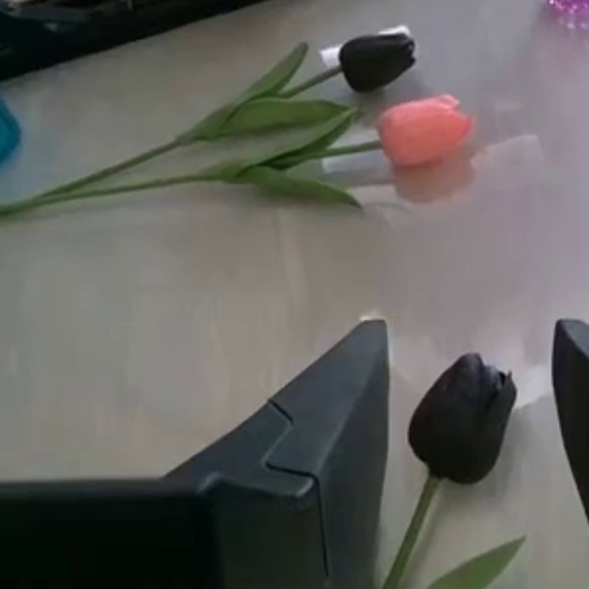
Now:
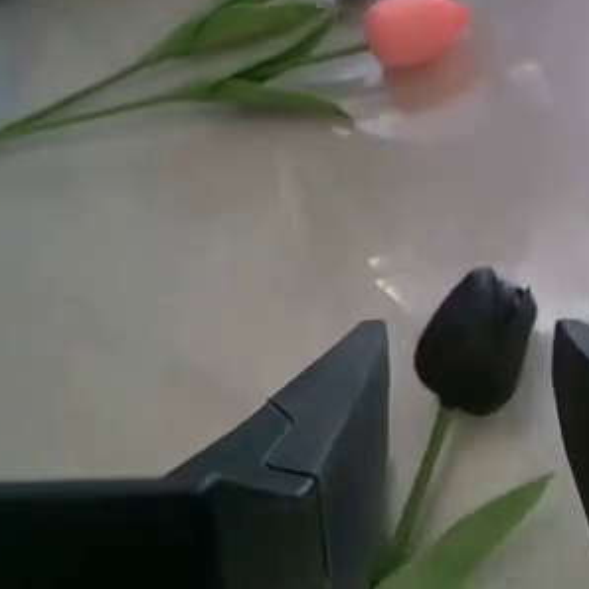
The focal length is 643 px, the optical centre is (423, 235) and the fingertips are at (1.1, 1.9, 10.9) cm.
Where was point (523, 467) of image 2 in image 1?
[498, 532]
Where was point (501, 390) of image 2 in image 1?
[482, 463]
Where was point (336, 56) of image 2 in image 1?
[352, 151]
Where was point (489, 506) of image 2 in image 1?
[467, 566]
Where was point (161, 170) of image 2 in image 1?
[186, 243]
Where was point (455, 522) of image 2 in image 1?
[437, 579]
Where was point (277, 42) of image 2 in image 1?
[299, 135]
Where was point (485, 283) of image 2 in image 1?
[473, 367]
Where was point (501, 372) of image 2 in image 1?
[482, 449]
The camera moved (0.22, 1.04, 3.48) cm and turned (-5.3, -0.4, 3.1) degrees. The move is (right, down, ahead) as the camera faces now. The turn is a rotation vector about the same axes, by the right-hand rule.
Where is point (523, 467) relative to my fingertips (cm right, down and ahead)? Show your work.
Same point in image 1: (498, 532)
Lens distortion: small
Without the rotation = (498, 532) rotated by (5.3, 0.4, -3.1) degrees = (514, 458)
Parallax in x = 514 - 523 = -9 px, too small to triangulate
Depth by eye ≈ 20.7 cm
Right of the camera = (x - centre x) · depth / focal length = (523 - 423) · 20.7 / 643 = 3.2 cm
Down from the camera = (y - centre y) · depth / focal length = (467 - 235) · 20.7 / 643 = 7.5 cm
From the fingertips = (right, down, depth) - fingertips = (3.2, 7.5, 20.7) - (1.1, 1.9, 10.9) = (2.1, 5.6, 9.8) cm
Would closing now pinch that exact spot? no
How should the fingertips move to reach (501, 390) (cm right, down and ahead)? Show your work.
Same point in image 1: (482, 463)
Lens distortion: small
Without the rotation = (482, 463) rotated by (5.3, 0.4, -3.1) degrees = (495, 395)
Parallax in x = 495 - 501 = -6 px, too small to triangulate
Depth by eye ≈ 20.6 cm
Right of the camera = (x - centre x) · depth / focal length = (501 - 423) · 20.6 / 643 = 2.5 cm
Down from the camera = (y - centre y) · depth / focal length = (390 - 235) · 20.6 / 643 = 5.0 cm
From the fingertips = (right, down, depth) - fingertips = (2.5, 5.0, 20.6) - (1.1, 1.9, 10.9) = (1.4, 3.1, 9.7) cm
Would closing now pinch that exact spot? no
